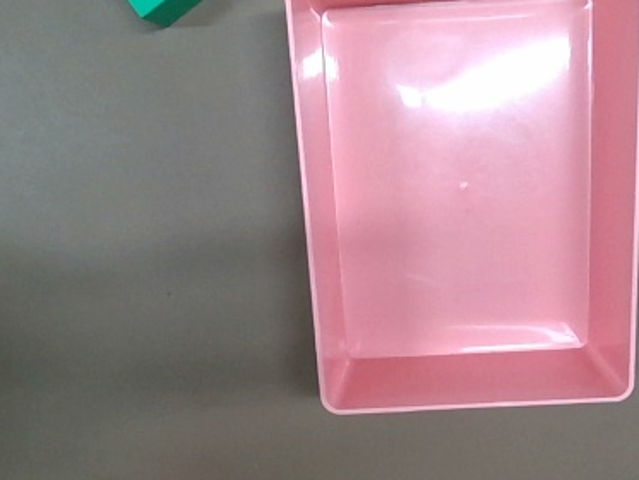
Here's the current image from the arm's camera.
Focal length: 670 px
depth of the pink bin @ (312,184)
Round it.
It's 50 cm away.
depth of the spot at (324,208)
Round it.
It's 54 cm away.
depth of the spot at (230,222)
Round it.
It's 60 cm away.
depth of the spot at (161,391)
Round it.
It's 63 cm away.
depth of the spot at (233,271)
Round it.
It's 60 cm away.
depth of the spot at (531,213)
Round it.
It's 56 cm away.
